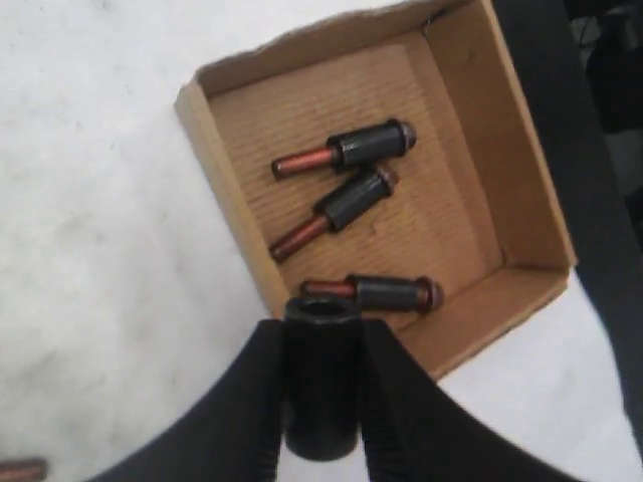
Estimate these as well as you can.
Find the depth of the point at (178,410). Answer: Approximately 216 mm.
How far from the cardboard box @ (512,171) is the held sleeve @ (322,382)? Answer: Looks like 199 mm.
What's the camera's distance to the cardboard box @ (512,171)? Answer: The depth is 265 mm.
